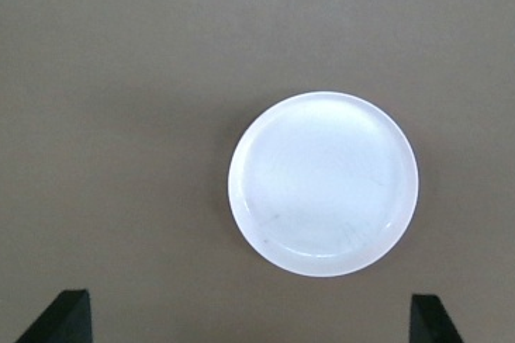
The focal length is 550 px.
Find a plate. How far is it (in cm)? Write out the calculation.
Pixel: (324, 183)
Edge pixels: (228, 184), (417, 184)
Size in pixels = 417 − 228 = 189 px
Real size ≈ 18.4 cm
Distance from the camera = focal length × real size ÷ size in pixels = 550 × 18.4 ÷ 189 = 53.5 cm
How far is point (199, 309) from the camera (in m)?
0.561
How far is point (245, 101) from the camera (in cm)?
53.8
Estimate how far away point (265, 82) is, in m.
0.536
